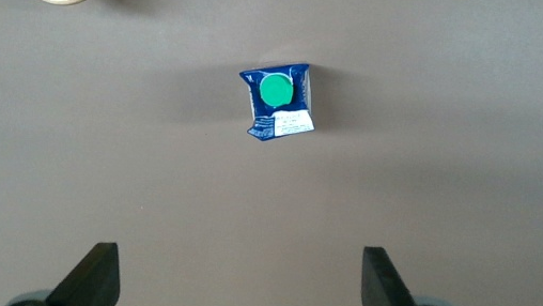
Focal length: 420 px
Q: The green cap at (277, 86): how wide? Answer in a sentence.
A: I'd put it at 33 millimeters.
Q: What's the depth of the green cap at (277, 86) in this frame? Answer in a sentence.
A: It's 403 millimeters away.
